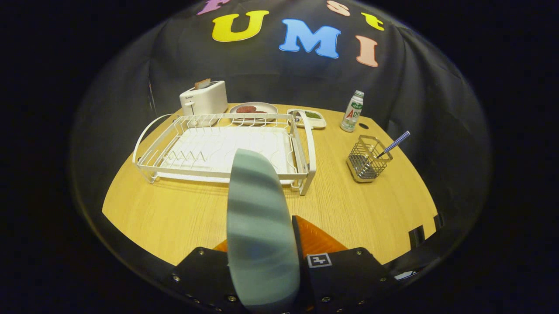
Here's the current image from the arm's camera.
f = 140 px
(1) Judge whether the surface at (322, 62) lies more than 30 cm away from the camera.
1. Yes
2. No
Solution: 1
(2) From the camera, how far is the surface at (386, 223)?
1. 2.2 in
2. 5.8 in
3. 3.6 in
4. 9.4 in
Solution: 4
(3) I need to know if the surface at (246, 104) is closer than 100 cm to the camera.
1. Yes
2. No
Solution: 1
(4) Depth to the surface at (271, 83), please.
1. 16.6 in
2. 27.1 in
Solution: 2
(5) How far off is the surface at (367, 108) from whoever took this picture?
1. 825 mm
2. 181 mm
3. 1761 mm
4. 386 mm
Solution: 1
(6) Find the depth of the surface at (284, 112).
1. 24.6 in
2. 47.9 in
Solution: 1
